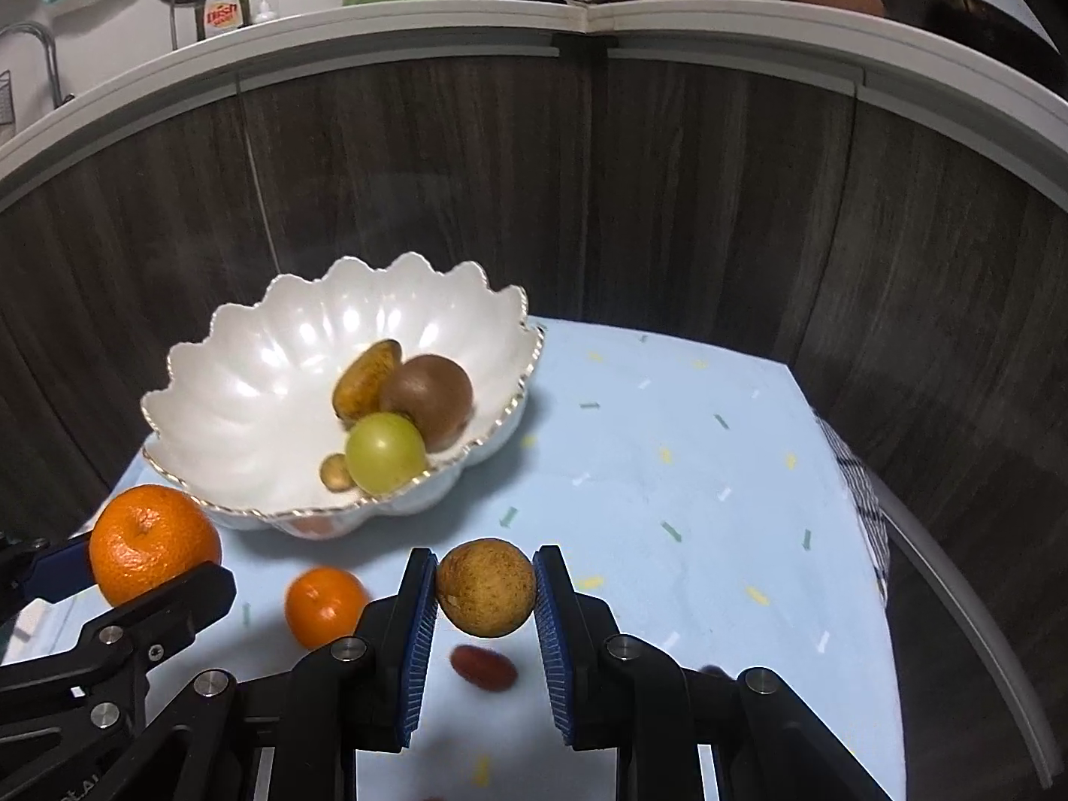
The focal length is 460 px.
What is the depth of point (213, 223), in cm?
42.9
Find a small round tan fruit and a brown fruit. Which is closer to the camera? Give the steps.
Small round tan fruit: at (486, 577), depth ≈ 10.6 cm
Brown fruit: at (486, 669), depth ≈ 19.5 cm
Comparison: 10.6 < 19.5
Closer to the camera: small round tan fruit
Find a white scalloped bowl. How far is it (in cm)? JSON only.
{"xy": [244, 425], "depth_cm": 32.8}
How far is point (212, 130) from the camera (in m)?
0.36
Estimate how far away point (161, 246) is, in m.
0.41
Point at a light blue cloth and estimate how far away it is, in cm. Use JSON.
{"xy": [679, 468], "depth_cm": 28.8}
